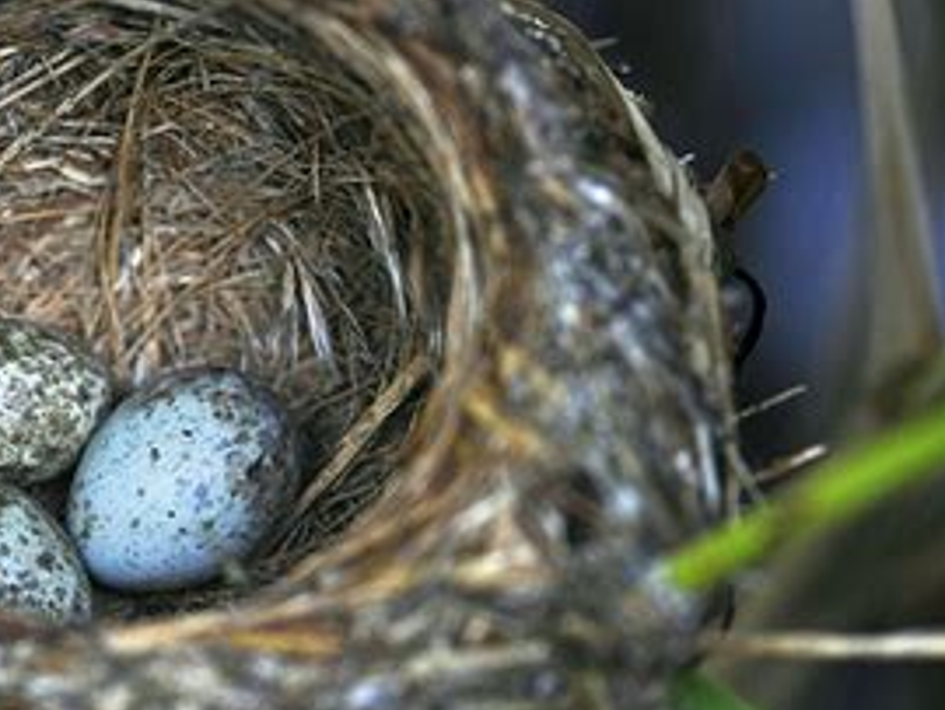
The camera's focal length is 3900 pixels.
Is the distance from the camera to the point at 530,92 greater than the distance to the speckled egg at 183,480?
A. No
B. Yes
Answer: A
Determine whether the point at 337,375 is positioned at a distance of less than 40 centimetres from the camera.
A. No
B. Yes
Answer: B
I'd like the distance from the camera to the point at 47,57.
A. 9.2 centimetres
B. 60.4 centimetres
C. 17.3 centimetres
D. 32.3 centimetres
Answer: D
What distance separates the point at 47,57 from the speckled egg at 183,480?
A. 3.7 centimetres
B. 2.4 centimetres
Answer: A
